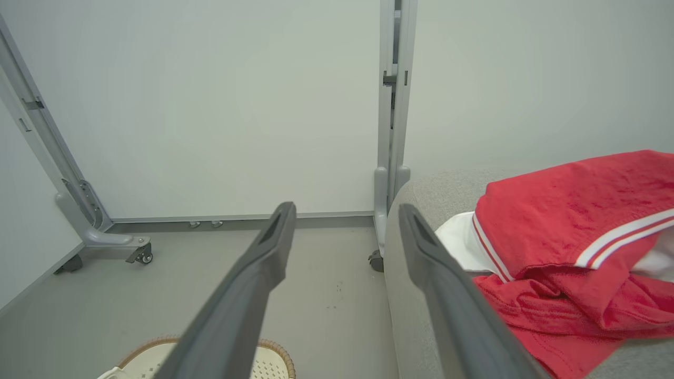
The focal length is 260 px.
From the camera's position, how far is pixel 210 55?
2.091 ft

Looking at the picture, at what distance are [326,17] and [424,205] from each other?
1.618ft

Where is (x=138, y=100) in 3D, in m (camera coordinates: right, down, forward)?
(-0.542, -0.241, 0.694)

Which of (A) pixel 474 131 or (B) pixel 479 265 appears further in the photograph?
(A) pixel 474 131

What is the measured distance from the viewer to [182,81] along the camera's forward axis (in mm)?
669

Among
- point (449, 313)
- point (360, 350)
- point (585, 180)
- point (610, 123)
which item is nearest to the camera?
point (449, 313)

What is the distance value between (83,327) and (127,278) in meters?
0.161

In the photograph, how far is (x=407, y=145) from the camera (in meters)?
0.740

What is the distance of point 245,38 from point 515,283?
707 mm

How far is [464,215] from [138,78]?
2.725 ft

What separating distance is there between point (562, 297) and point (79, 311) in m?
1.013

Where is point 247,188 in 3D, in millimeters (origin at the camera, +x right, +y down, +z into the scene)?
(-281, -1, 823)

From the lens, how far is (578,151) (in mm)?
726

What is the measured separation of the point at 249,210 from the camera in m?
0.867

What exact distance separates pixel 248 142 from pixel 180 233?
46.4cm

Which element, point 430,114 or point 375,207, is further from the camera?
point 375,207

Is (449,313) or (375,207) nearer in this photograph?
(449,313)

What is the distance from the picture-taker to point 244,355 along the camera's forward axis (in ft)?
0.203

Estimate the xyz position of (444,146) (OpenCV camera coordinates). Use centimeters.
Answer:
(31.1, -12.0, 73.6)

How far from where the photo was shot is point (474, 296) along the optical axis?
0.214 ft

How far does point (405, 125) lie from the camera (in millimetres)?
713

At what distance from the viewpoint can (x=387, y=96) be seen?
683mm

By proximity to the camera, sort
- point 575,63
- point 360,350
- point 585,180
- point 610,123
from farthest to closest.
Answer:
1. point 610,123
2. point 575,63
3. point 360,350
4. point 585,180
